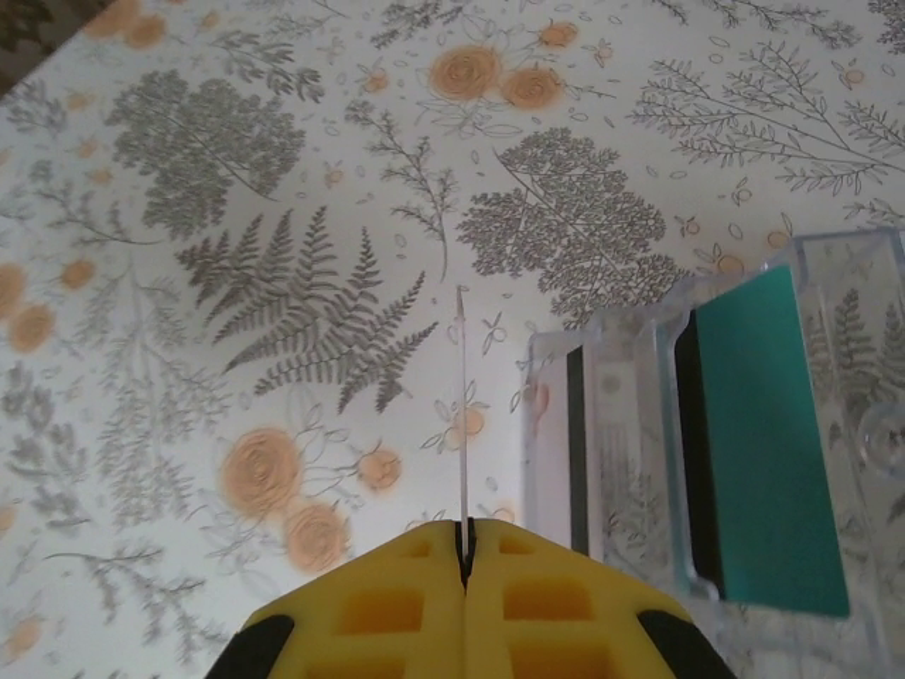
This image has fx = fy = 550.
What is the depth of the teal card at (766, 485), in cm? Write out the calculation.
True size ≈ 8.4 cm
Edge pixels: (733, 290), (788, 609)
Apparent size = √((788 - 733)² + (609 - 290)²) = 324 px
Distance = focal length × true size / apparent size = 550 × 8.4 / 324 = 14.3 cm
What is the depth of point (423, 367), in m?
0.254
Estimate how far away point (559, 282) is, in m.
0.255
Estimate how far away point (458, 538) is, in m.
0.084
